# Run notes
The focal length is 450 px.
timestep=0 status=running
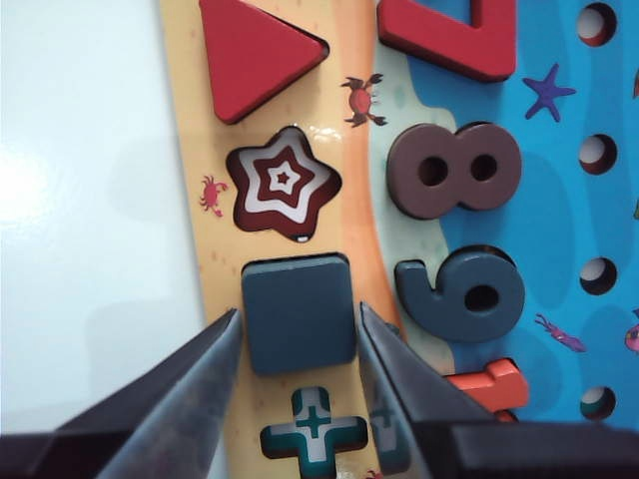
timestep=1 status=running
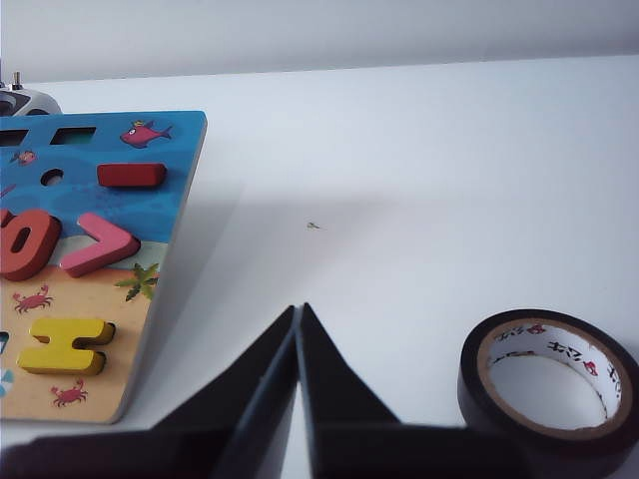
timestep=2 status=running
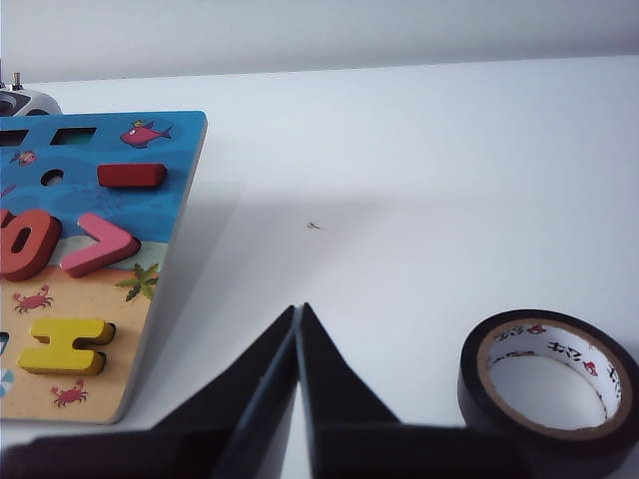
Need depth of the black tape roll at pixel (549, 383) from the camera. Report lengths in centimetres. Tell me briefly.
Maybe 19.2 centimetres.
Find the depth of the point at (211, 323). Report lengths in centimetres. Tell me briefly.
Estimated at 23.2 centimetres.
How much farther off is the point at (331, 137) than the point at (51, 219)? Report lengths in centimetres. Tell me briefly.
I'd say 16.4 centimetres.
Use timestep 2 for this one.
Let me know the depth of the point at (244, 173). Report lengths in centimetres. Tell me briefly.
Depth: 35.9 centimetres.
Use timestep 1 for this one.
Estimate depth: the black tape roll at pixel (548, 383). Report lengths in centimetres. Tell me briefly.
Depth: 19.2 centimetres.
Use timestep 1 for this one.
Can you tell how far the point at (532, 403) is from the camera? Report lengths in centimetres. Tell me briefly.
I'd estimate 18.6 centimetres.
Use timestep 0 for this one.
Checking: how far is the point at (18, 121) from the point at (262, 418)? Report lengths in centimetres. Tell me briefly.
About 11.4 centimetres, straight-line.
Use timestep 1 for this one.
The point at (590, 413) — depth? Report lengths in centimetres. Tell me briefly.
About 18.1 centimetres.
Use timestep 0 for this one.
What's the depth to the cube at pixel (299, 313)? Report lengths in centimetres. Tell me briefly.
About 12.7 centimetres from the camera.
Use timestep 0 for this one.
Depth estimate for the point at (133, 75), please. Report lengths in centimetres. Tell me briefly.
13.0 centimetres, roughly.
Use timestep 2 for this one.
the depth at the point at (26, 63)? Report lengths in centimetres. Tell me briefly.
Somewhere near 59.7 centimetres.
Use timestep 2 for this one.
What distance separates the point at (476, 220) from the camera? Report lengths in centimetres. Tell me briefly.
It's about 28.6 centimetres away.
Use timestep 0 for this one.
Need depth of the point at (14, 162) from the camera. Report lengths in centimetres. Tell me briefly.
12.5 centimetres.
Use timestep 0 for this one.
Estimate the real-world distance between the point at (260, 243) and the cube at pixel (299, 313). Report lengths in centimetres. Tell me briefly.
approx 2.6 centimetres
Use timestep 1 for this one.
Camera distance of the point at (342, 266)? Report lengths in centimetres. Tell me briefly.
That's 26.0 centimetres.
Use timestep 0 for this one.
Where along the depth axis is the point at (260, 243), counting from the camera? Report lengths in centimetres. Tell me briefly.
13.9 centimetres.
